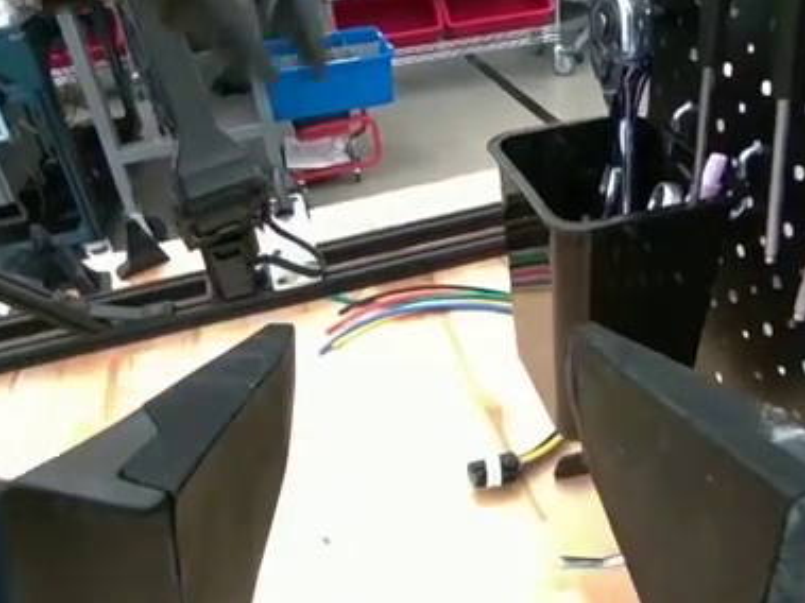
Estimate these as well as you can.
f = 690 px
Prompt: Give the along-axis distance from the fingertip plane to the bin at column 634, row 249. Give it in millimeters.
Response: Estimated 155 mm.

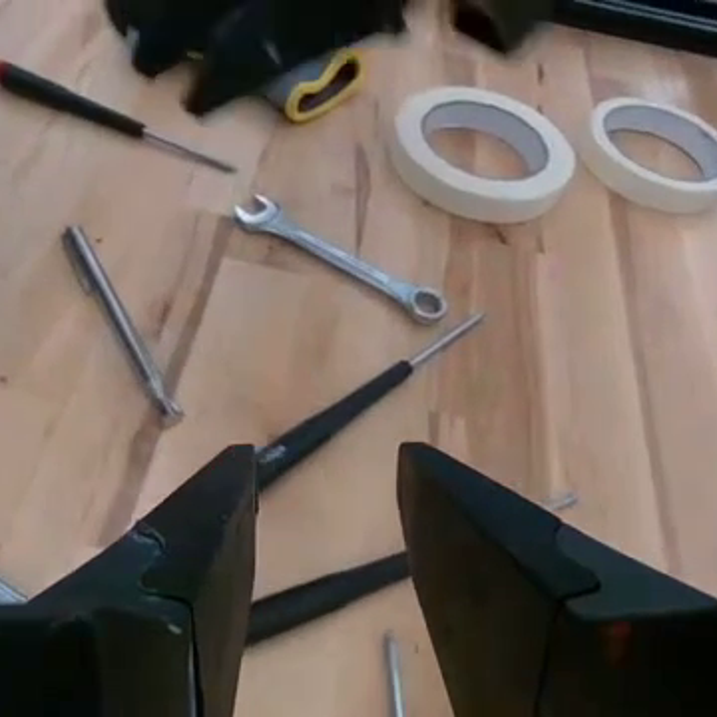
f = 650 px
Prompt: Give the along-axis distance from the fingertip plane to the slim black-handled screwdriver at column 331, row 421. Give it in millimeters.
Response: Estimated 161 mm.

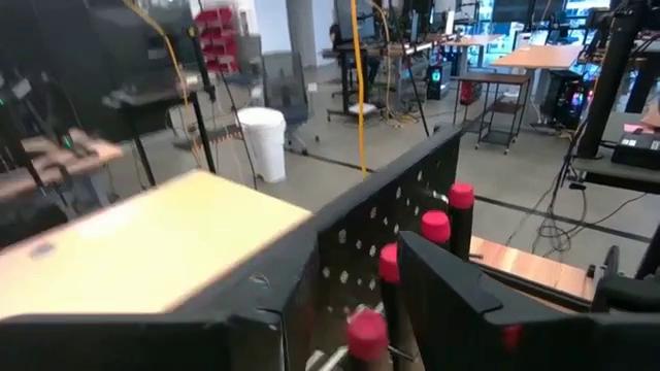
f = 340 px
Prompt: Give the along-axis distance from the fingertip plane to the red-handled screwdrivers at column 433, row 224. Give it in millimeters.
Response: Estimated 52 mm.

